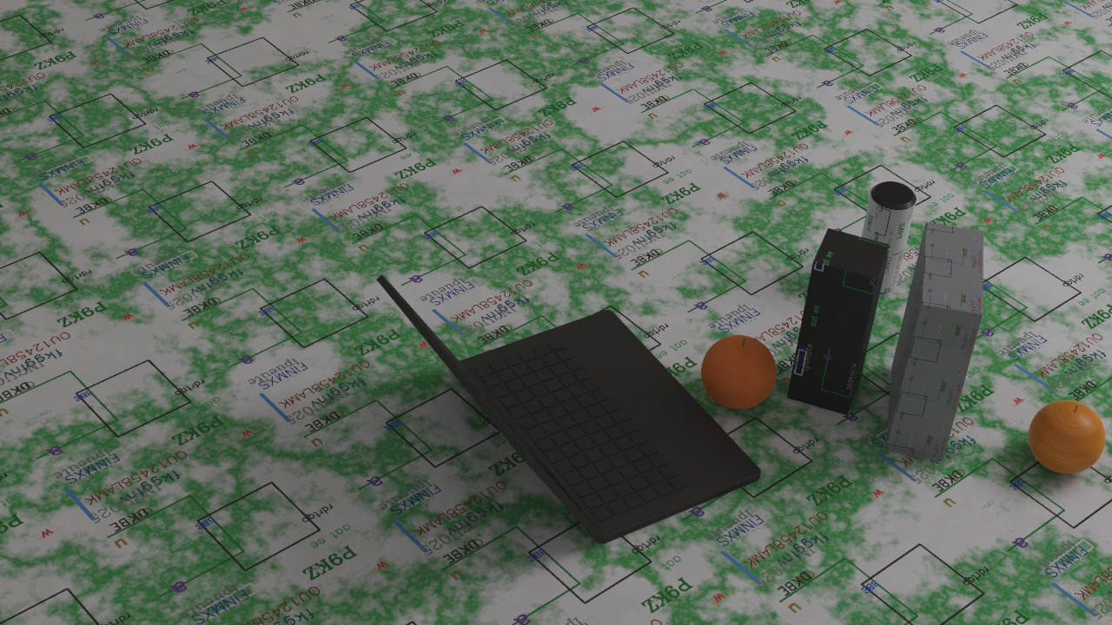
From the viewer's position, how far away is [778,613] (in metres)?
1.890

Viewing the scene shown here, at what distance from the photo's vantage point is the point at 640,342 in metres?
2.172

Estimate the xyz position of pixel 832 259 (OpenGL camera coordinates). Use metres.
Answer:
(0.291, 0.056, -2.012)

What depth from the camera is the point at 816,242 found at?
2355 mm

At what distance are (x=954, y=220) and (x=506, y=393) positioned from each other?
67.2 centimetres

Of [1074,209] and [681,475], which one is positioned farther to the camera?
[1074,209]

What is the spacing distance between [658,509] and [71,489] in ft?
1.979

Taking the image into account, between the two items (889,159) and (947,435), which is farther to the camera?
(889,159)

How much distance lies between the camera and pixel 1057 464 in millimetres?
2035

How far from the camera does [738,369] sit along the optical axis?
2.064 metres

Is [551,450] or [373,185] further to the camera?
[373,185]

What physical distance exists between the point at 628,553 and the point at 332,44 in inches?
39.29

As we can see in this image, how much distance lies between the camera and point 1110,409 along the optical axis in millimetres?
2154

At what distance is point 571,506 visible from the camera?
6.150 feet

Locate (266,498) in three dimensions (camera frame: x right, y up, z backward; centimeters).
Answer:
(-29.8, -19.2, -196.5)

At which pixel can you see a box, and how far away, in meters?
(837, 320), 2.042 meters

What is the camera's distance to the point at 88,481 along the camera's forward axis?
196.8 cm

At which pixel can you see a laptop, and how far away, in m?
[599,422], 2.065 m

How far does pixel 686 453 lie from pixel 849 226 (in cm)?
48.8
